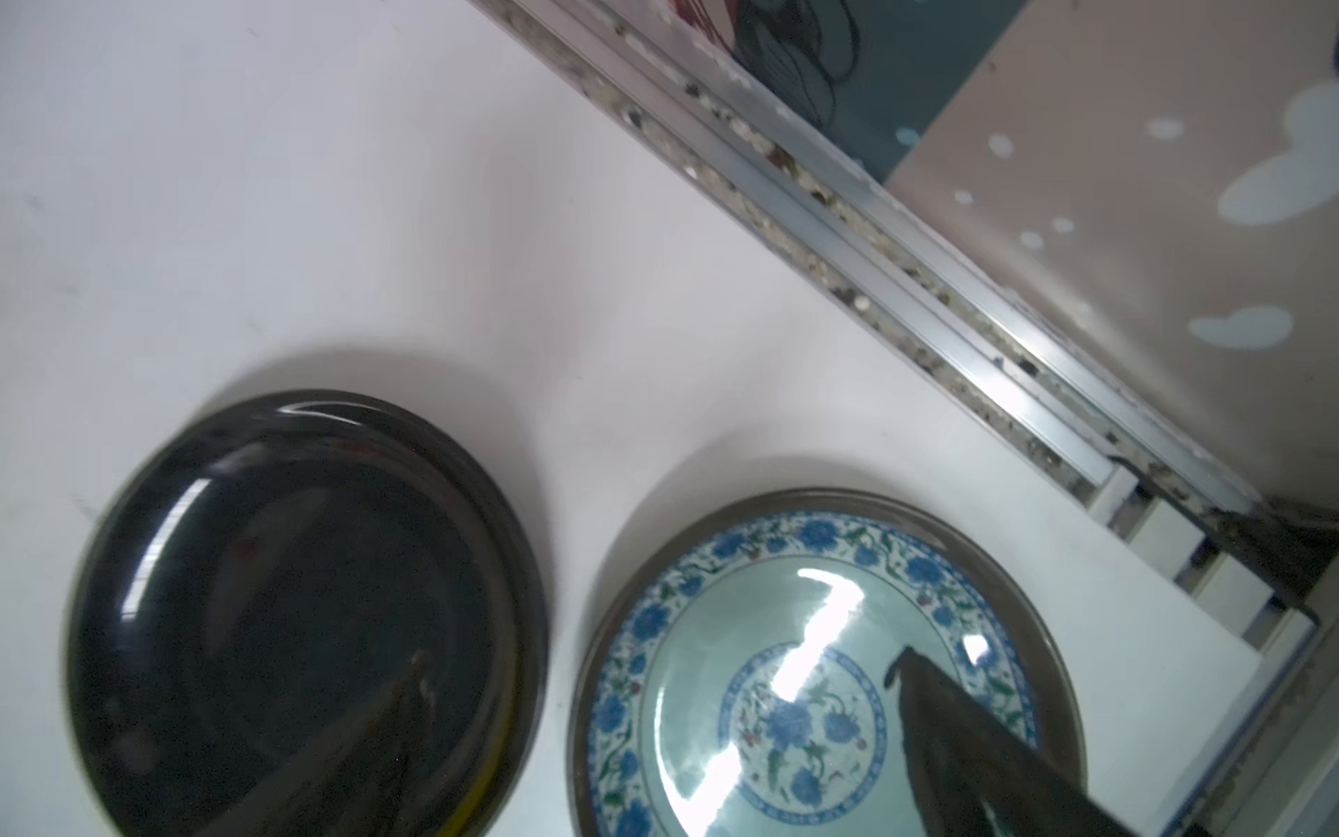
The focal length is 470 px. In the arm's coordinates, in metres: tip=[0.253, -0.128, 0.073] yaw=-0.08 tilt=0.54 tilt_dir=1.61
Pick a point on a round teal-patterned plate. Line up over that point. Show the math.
Round teal-patterned plate: at (736, 730)
Going straight down, the gripper lands at: (680, 597)
Error right in the image ≈ 0.018 m
Error up in the image ≈ -0.043 m
Image right, in the arm's axes = (cos(yaw), sin(yaw)) = (cos(-0.08), sin(-0.08)) = (0.997, -0.080)
Image up, in the arm's axes = (-sin(yaw), cos(yaw)) = (0.080, 0.997)
Move = error right · image right + error up · image up = 0.018 · (0.997, -0.080) + (-0.043) · (0.080, 0.997) = (0.015, -0.044) m
Target = tip + move = (0.253, -0.128) + (0.015, -0.044) = (0.268, -0.172) m
Length of the move = √(0.015² + (-0.044)²) = 0.046 m
Already lined up (within 0.02 m)? 0.046 ≥ 0.02, so no
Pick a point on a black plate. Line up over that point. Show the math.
Black plate: at (309, 637)
Going straight down, the gripper lands at: (680, 597)
Error right in the image ≈ -0.127 m
Error up in the image ≈ -0.017 m
Image right, in the arm's axes = (cos(yaw), sin(yaw)) = (cos(-0.08), sin(-0.08)) = (0.997, -0.080)
Image up, in the arm's axes = (-sin(yaw), cos(yaw)) = (0.080, 0.997)
Move = error right · image right + error up · image up = -0.127 · (0.997, -0.080) + (-0.017) · (0.080, 0.997) = (-0.128, -0.007) m
Target = tip + move = (0.253, -0.128) + (-0.128, -0.007) = (0.125, -0.135) m
Length of the move = √((-0.128)² + (-0.007)²) = 0.128 m
Already lined up (within 0.02 m)? 0.128 ≥ 0.02, so no
